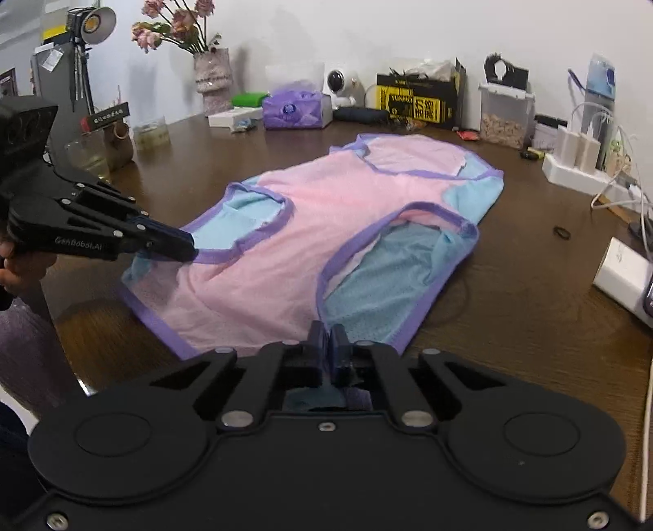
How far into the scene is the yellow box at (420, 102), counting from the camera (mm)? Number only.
574
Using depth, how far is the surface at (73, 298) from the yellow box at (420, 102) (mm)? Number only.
675
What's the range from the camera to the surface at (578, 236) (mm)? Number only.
247
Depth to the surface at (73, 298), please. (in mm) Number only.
207
